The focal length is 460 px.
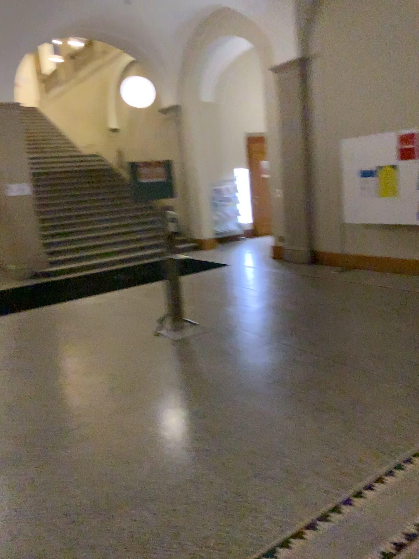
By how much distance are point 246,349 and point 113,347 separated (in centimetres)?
135

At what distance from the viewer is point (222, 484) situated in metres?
2.38

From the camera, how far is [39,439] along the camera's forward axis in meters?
3.01

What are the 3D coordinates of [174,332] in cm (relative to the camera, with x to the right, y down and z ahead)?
(-36, 61, 485)

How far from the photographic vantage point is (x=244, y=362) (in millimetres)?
3943

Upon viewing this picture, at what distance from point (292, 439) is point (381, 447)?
1.63 feet

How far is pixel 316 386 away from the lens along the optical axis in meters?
3.37

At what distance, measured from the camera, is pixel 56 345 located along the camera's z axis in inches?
190

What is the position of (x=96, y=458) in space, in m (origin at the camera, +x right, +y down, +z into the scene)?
(-0.66, 1.09, 2.72)

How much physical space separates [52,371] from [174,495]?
220 centimetres

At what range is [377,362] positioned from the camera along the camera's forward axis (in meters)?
3.71

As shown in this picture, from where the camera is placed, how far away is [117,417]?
319 cm

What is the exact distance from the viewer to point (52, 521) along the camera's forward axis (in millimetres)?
2219

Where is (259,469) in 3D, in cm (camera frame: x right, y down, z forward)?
(27, 105, 248)

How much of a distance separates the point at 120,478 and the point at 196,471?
1.37 feet

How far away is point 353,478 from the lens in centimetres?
235

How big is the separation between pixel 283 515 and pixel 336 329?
260 centimetres
